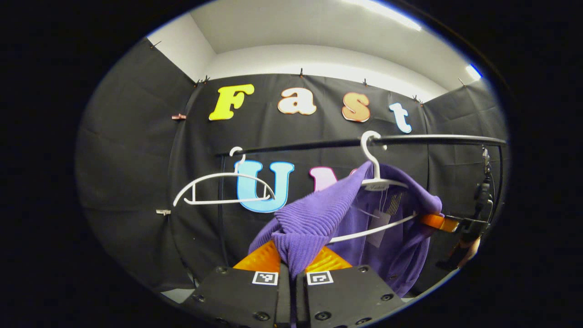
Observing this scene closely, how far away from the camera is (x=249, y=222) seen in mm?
703

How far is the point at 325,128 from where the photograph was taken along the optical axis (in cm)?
78.6

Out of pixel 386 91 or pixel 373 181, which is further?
pixel 386 91

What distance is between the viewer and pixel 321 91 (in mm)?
831

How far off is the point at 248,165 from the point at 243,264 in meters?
0.719

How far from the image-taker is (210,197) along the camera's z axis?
2.462 feet

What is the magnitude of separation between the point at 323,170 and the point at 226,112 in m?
0.727

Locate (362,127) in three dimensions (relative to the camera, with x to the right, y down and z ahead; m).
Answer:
(0.425, -0.263, 0.776)

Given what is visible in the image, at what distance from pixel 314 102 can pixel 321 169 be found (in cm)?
47.5

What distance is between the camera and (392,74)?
993 mm

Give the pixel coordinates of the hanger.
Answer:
(380, 182)

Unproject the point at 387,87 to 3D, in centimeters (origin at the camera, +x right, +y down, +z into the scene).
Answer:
(82.4, -76.8, 87.5)

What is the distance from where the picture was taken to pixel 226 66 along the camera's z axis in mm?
1314

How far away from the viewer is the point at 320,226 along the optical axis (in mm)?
98

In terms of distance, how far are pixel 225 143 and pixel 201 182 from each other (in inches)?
12.20

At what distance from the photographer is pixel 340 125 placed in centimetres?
78.5

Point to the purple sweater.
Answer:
(319, 218)

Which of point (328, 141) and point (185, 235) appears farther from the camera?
point (185, 235)

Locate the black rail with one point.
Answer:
(433, 139)

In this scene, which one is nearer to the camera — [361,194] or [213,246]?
[361,194]
